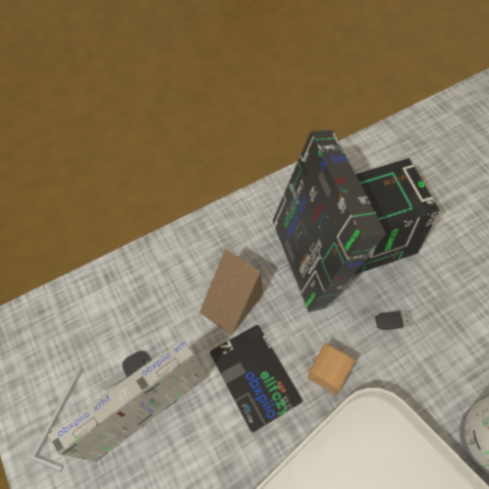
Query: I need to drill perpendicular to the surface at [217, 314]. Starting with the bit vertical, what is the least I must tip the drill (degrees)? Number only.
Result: 48
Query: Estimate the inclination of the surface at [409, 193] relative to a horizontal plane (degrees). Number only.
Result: 0
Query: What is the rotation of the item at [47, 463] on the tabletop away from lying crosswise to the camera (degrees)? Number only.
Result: 69
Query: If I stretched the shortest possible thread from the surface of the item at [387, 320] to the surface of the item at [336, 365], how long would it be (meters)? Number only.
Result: 0.046
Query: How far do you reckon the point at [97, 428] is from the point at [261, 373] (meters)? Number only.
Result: 0.150
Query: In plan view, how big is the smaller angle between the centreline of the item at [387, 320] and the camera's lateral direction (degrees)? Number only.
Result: 4
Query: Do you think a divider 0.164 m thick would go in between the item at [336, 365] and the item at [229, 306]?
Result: nope
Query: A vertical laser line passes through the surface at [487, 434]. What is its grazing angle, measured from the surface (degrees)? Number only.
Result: 0
